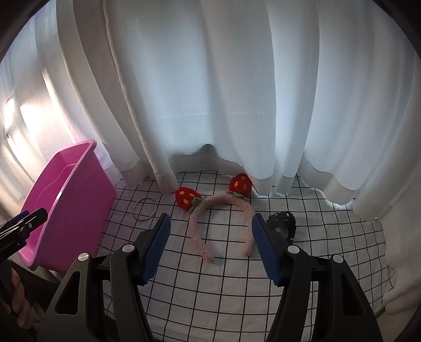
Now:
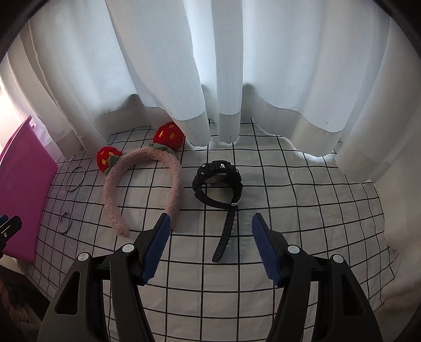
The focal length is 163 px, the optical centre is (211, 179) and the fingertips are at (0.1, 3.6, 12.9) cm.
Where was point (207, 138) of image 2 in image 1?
[270, 190]
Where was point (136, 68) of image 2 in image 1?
[231, 127]
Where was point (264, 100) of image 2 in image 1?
[310, 163]
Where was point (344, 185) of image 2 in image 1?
[357, 223]
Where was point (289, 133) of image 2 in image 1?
[323, 187]
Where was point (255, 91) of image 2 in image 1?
[304, 156]
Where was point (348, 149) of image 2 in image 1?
[362, 199]
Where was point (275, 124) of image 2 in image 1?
[315, 181]
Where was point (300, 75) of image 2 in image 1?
[338, 151]
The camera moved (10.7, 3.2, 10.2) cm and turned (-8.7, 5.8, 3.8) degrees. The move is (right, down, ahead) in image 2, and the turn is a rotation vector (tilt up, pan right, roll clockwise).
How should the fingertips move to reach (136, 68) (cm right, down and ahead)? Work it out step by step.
In image 1: (231, 127)
Lens distortion: too large to triangulate
Depth by eye ≈ 16.7 cm
Right of the camera ≈ -10.2 cm
Down from the camera ≈ -15.3 cm
From the fingertips = (right, down, depth) - fingertips = (-10.2, -15.3, 16.7) - (0.1, 3.6, 12.9) = (-10.3, -18.9, 3.8) cm
Is that point where the fingertips would close? no
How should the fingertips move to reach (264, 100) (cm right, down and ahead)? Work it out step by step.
In image 1: (310, 163)
Lens distortion: too large to triangulate
Depth by eye ≈ 24.7 cm
Right of the camera ≈ 9.0 cm
Down from the camera ≈ -13.6 cm
From the fingertips = (right, down, depth) - fingertips = (9.0, -13.6, 24.7) - (0.1, 3.6, 12.9) = (8.9, -17.2, 11.8) cm
Is that point where the fingertips would close? no
